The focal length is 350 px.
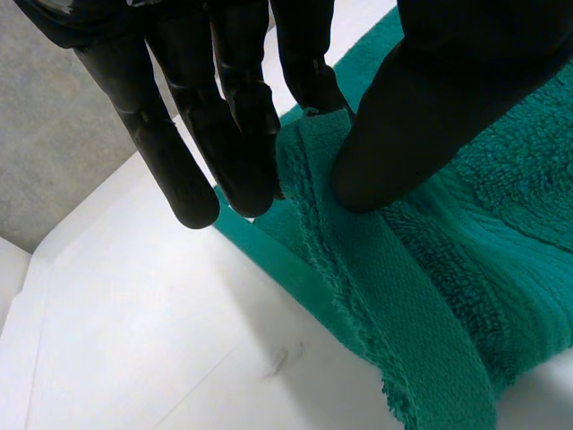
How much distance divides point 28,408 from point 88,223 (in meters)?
0.292

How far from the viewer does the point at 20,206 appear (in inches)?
23.13

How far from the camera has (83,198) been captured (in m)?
0.627

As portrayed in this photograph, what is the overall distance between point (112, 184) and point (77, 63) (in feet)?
0.650

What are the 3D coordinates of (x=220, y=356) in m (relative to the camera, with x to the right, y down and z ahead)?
(-0.037, 0.077, 0.195)

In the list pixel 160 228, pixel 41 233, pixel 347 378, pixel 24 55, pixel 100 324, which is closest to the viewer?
pixel 347 378

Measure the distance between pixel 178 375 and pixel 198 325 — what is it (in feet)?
0.102

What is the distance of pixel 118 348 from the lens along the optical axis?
0.254 m

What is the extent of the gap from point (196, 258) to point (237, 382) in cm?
12.0

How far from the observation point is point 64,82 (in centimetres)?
55.4

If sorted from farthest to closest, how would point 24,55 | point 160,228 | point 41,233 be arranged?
point 41,233 → point 24,55 → point 160,228

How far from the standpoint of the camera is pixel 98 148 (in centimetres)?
61.1

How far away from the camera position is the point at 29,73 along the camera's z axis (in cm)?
53.0

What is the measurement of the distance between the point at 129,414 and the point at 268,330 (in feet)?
0.330

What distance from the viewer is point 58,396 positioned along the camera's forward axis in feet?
0.842

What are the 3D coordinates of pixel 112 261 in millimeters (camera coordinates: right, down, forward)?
(-183, 45, 366)

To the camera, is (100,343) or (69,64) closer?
(100,343)

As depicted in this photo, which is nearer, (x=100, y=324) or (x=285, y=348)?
(x=285, y=348)

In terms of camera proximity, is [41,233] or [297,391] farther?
[41,233]

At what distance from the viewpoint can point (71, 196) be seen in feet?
2.027

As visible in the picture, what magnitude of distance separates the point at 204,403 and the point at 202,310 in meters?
0.062

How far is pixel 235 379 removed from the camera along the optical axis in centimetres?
17.9

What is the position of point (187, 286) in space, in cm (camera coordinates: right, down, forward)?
(-7.3, 5.0, 25.7)
